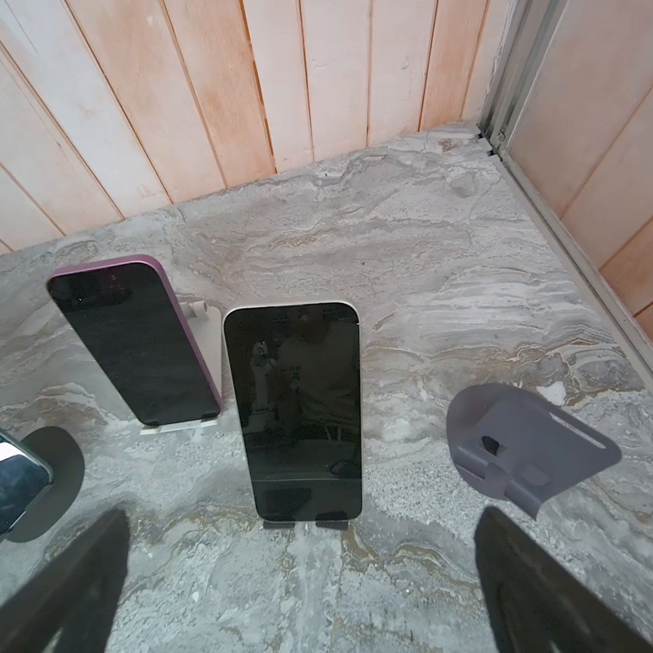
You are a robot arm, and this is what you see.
What is the Euclidean distance from the gripper fingertips to the empty grey stand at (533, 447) in inches? Format: JSON
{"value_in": 7.3}
Determine if the end effector, advanced 6.8 inches along its pointing direction, would still be short of the white-edged phone. Format: JSON
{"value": false}
